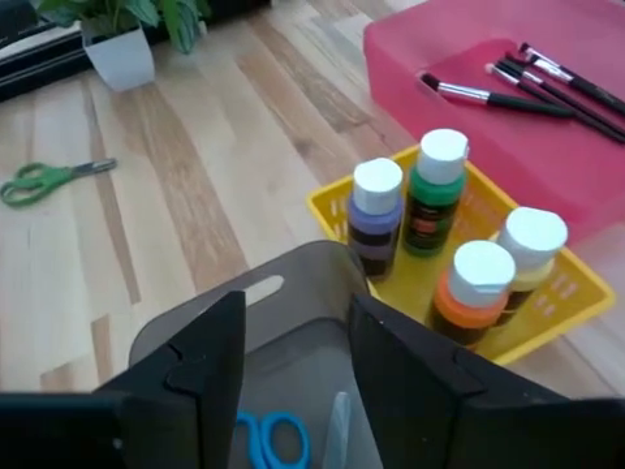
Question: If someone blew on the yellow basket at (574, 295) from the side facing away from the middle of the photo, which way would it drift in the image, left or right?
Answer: left

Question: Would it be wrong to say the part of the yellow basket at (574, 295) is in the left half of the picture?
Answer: yes

